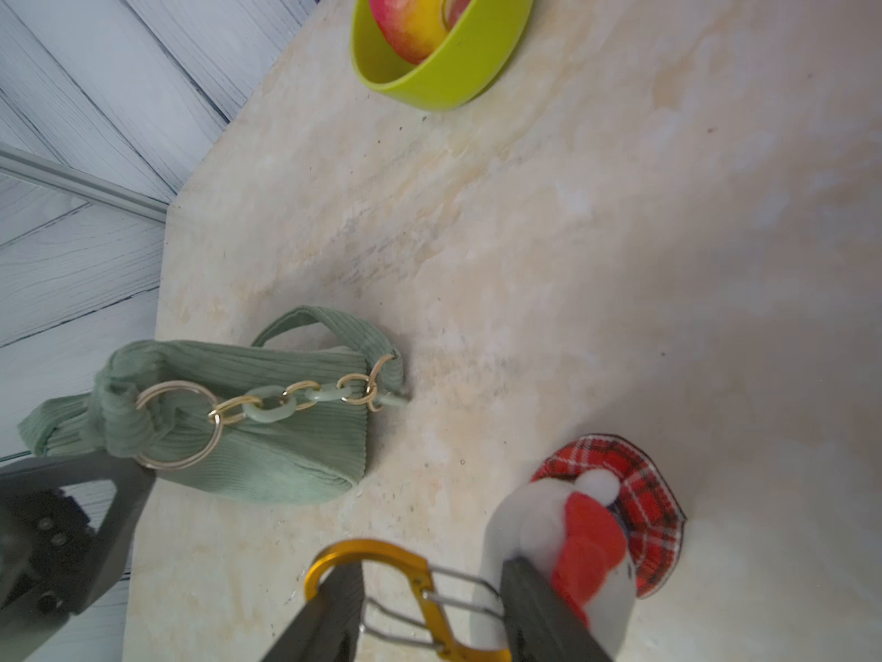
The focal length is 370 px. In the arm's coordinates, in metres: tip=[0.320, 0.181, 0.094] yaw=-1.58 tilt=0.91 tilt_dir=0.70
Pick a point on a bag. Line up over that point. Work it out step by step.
Bag: pixel (272, 459)
Spot straight below the gripper: (442, 564)
Error right in the image ≈ -0.122 m
Error up in the image ≈ 0.016 m
Image right, in the arm's axes = (cos(yaw), sin(yaw)) = (cos(-1.58), sin(-1.58)) = (-0.009, -1.000)
Image up, in the arm's axes = (-sin(yaw), cos(yaw)) = (1.000, -0.009)
Move = error right * image right + error up * image up = -0.122 * (-0.009, -1.000) + 0.016 * (1.000, -0.009) = (0.017, 0.122) m
New position = tip + move = (0.320, 0.181) + (0.017, 0.122) = (0.337, 0.303) m
Distance to move = sqrt(0.017^2 + 0.122^2) = 0.123 m
Lined up to begin with (within 0.02 m)? 0.123 >= 0.02, so no
